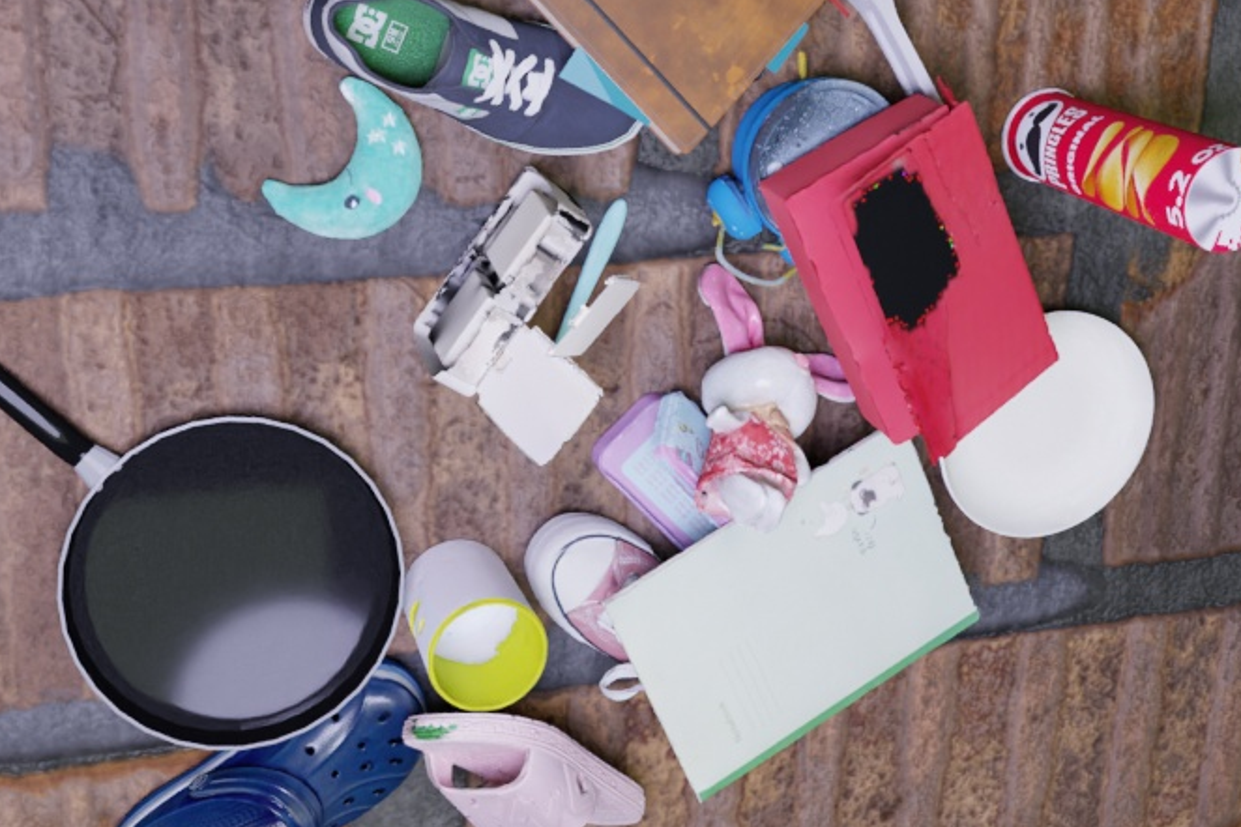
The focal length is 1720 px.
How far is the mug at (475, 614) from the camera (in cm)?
119.1
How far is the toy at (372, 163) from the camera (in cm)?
111.7
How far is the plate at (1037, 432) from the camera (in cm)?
131.7
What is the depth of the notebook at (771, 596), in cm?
122.0
